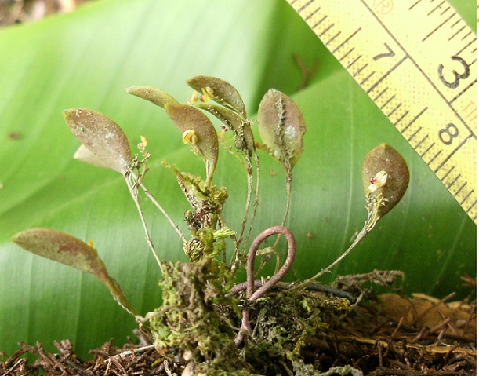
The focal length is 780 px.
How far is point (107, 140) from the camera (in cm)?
7.3
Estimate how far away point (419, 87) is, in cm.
7.1
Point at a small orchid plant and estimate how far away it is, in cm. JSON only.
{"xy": [207, 208], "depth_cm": 7.1}
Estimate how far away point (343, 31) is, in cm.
7.4
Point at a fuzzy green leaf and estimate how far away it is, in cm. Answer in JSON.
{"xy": [281, 127], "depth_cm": 7.6}
